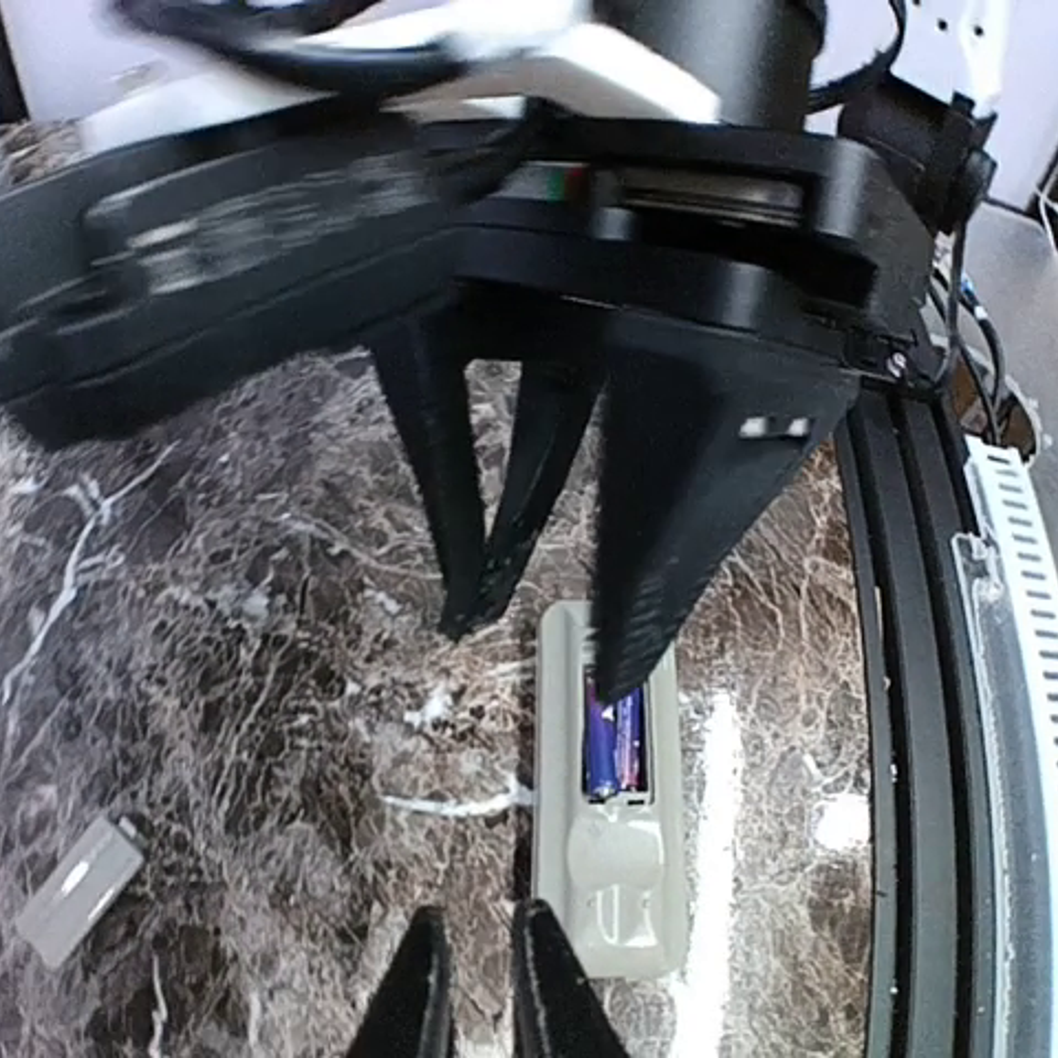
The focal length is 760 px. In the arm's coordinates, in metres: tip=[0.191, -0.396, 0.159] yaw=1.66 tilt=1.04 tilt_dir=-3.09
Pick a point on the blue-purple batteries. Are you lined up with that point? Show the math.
Blue-purple batteries: at (611, 739)
Going straight down, the gripper lands at: (456, 973)
Offset right in the picture ≈ 0.050 m
Offset up in the picture ≈ 0.072 m
Picture right, in the arm's axes = (cos(yaw), sin(yaw)) = (cos(1.66), sin(1.66)) = (-0.089, 0.996)
Picture up, in the arm's axes = (-sin(yaw), cos(yaw)) = (-0.996, -0.089)
Move = offset right × picture right + offset up × picture up = 0.050 × (-0.089, 0.996) + 0.072 × (-0.996, -0.089) = (-0.076, 0.043) m
Target = tip + move = (0.191, -0.396) + (-0.076, 0.043) = (0.115, -0.353) m
Length of the move = √((-0.076)² + 0.043²) = 0.087 m
Lined up (within 0.02 m)? 0.087 ≥ 0.02, so no
